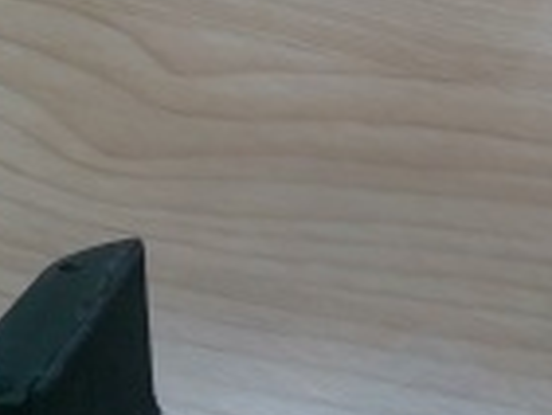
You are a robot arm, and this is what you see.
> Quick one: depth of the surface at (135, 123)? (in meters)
0.175
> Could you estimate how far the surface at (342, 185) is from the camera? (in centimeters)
16.1
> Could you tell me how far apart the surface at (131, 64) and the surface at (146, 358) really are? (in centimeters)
10.3
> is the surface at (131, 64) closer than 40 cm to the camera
Yep
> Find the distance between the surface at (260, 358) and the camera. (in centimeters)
13.9
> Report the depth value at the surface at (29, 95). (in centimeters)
18.2
